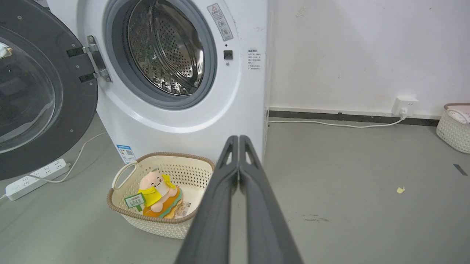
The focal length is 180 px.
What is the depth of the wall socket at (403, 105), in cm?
83.2
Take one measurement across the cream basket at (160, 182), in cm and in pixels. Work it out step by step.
True span ≈ 25.8 cm
Edges: (141, 229), (172, 153)
Span in the image = √((172 - 141)² + (229 - 153)²) = 82 px
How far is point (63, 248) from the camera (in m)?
0.547
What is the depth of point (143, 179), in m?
0.567
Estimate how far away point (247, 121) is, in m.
0.538
